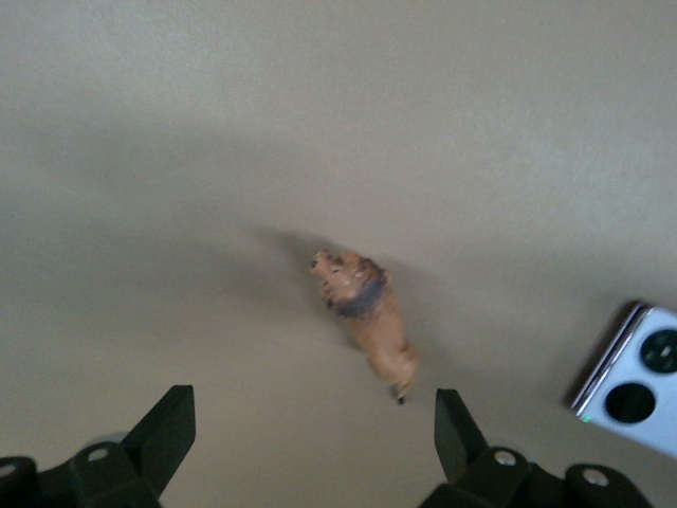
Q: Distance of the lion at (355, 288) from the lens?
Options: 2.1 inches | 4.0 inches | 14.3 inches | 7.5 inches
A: 7.5 inches
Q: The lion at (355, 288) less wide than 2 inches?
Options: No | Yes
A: Yes
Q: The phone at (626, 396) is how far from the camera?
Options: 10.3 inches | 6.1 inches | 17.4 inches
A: 10.3 inches
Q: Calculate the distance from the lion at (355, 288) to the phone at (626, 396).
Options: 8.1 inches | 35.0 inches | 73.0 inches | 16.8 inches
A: 8.1 inches
